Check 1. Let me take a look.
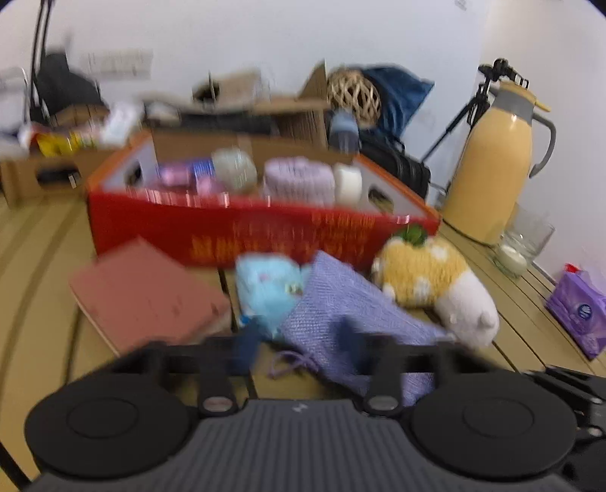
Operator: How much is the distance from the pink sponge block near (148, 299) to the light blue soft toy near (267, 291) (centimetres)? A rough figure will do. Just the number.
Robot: 7
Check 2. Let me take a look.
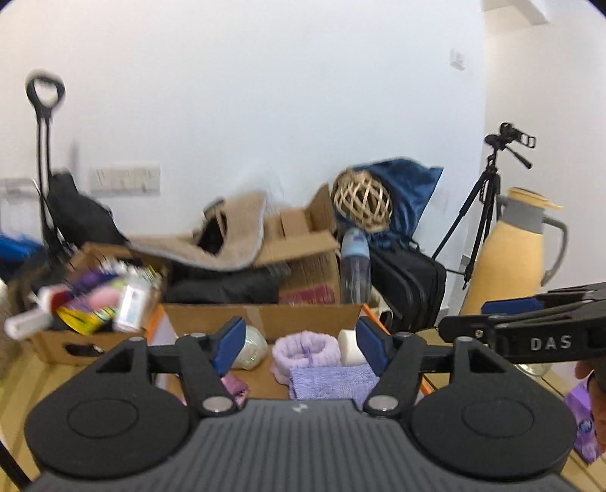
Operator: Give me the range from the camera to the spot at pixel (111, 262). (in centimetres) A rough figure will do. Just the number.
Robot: 53
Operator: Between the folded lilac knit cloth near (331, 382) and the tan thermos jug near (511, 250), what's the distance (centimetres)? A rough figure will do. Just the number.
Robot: 35
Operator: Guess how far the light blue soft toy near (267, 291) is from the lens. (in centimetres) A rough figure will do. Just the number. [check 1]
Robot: 17
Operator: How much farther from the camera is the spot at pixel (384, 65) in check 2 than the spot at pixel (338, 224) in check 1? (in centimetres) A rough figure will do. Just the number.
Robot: 63
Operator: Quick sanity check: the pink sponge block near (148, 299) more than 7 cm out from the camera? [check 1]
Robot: Yes
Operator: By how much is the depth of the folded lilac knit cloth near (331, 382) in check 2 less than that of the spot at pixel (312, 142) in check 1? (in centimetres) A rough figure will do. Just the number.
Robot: 26
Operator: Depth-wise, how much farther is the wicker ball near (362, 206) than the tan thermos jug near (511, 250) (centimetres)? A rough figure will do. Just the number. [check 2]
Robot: 48
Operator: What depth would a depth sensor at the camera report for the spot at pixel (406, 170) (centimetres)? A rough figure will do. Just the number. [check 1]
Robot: 51
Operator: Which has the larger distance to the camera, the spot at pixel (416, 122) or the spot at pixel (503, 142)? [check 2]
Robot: spot at pixel (416, 122)
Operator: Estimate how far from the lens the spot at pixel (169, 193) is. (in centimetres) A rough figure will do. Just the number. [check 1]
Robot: 18
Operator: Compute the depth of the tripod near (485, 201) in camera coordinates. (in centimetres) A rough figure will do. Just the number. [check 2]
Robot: 88
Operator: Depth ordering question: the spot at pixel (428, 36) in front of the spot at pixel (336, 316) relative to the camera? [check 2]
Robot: No
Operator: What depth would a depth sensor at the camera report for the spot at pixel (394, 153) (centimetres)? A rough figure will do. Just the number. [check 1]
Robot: 51
